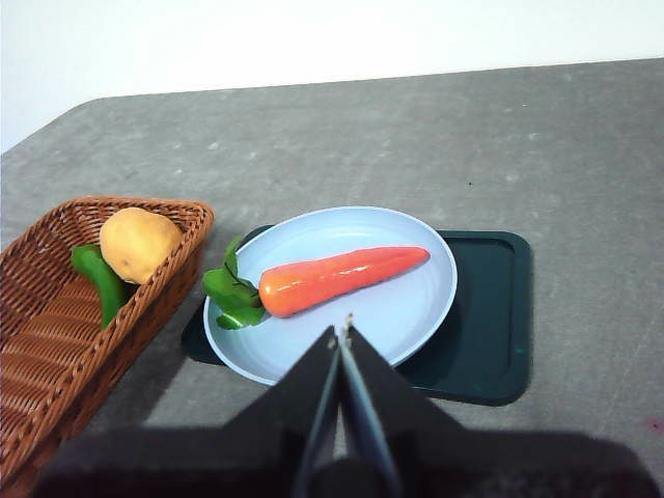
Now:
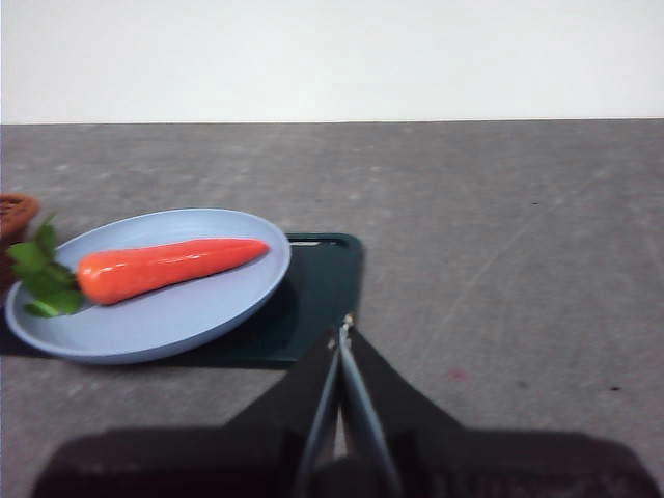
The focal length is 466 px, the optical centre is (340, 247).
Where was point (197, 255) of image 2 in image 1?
[362, 267]
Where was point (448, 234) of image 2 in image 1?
[632, 232]
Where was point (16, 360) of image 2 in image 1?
[214, 369]
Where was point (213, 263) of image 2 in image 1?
[376, 274]
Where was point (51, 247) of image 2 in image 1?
[235, 266]
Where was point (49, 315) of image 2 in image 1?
[236, 327]
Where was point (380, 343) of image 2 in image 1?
[562, 377]
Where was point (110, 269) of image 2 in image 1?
[287, 287]
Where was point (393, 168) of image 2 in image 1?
[555, 135]
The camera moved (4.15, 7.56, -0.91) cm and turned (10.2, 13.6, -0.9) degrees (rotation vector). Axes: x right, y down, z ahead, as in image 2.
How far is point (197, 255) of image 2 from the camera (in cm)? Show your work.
Same point in image 1: (362, 267)
Lens distortion: small
With the camera's turn undone = (362, 267) rotated by (-10.2, -13.6, 0.9) degrees = (248, 353)
Shift in y = 353 - 255 = 98 px
Pixels from centre = 353 - 247 = 106 px
Depth = (focal length * move down - pixels from centre * move ahead) / shift = (466 * 7.56 - 106 * (-0.91)) / 98 = (3522.96 - (-96.46)) / 98 = 3619.42 / 98 = 36.9 cm
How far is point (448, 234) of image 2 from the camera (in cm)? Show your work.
Same point in image 1: (632, 232)
Lens distortion: small
With the camera's turn undone = (632, 232) rotated by (-10.2, -13.6, 0.9) degrees = (497, 316)
Shift in y = 316 - 234 = 82 px
Pixels from centre = 316 - 247 = 69 px
Depth = (focal length * move down - pixels from centre * move ahead) / shift = (466 * 7.56 - 69 * (-0.91)) / 82 = (3522.96 - (-62.79)) / 82 = 3585.75 / 82 = 43.7 cm
